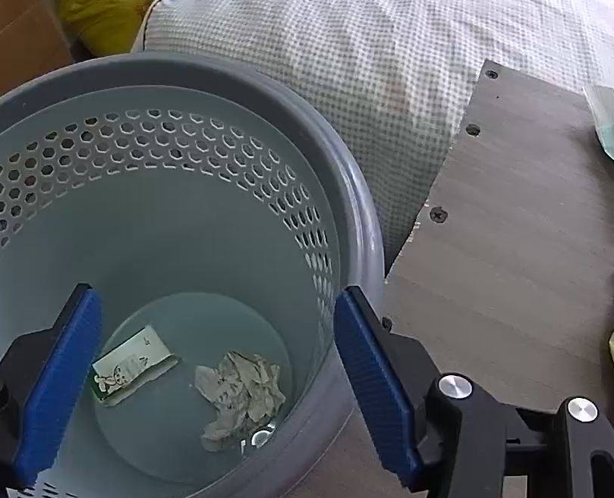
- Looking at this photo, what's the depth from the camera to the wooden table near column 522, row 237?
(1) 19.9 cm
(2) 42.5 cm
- 1
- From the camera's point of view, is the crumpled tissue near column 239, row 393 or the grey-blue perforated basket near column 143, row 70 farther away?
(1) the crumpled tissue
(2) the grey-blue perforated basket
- 1
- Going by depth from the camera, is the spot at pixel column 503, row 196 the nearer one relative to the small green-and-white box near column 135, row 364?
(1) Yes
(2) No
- 1
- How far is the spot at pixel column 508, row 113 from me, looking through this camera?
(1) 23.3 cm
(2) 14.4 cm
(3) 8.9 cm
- 1
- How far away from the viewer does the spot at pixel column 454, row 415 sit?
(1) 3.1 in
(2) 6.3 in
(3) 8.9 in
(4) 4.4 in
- 1
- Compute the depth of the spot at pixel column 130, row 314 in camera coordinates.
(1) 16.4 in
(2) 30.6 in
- 1
